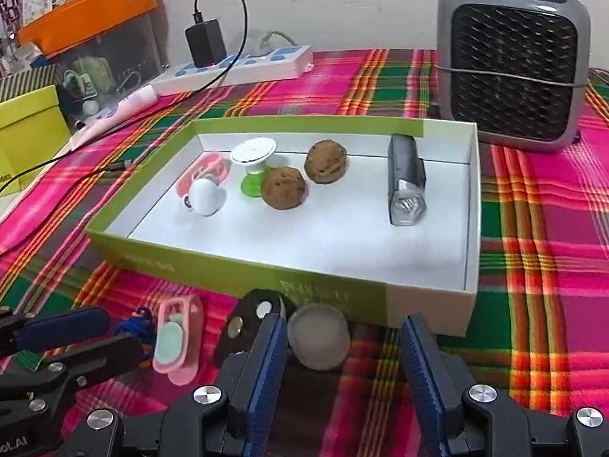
**Question:** Pulling a string tight with the pink clip as the anchor and the grey fan heater as the far end, which way does it stretch in the image, right or left?
**Answer:** Right.

**Question:** Which one, the black flashlight or the grey fan heater, is not the leftmost of the two?
**Answer:** The grey fan heater.

**Question:** Looking from the camera, where would a wedge on the pink clip stop it from drifting sideways into the black flashlight, right or left?
**Answer:** Right.

**Question:** Rotate this image 180 degrees: would the black flashlight then appear higher than the pink clip?
**Answer:** No.

